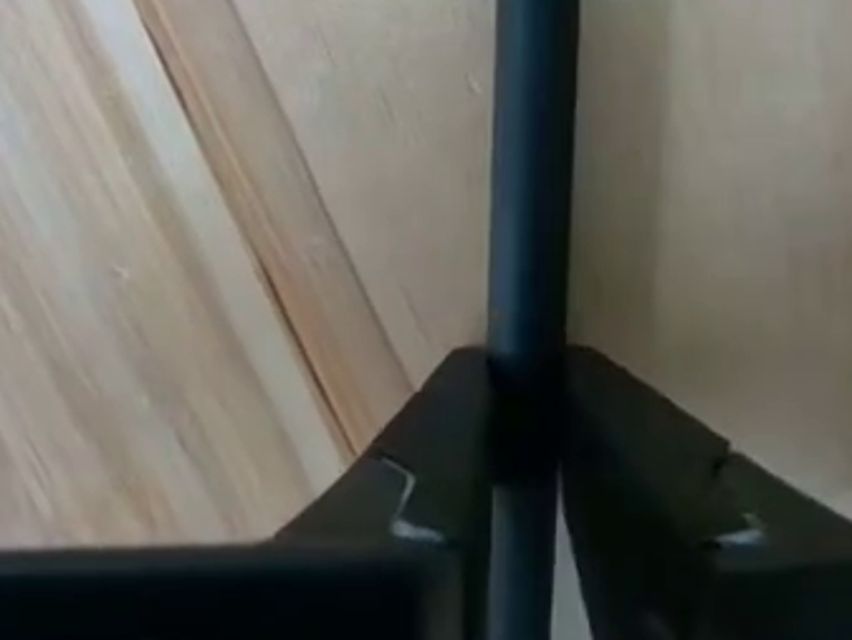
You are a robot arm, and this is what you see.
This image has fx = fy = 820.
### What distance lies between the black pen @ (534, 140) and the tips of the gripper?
around 1.4 inches

